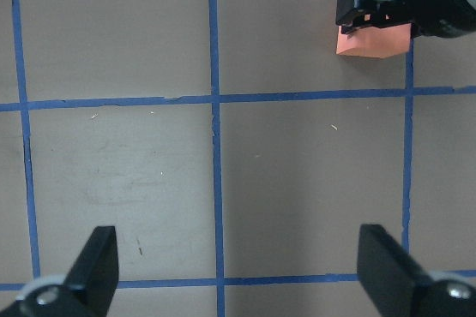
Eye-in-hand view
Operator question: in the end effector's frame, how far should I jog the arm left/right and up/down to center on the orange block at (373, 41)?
The gripper should go 160 mm right and 82 mm up.
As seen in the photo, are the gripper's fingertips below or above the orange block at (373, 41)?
The gripper's fingertips appear below the orange block at (373, 41) in the photo.
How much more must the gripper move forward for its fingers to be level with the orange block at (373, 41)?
About 299 mm along the axis.
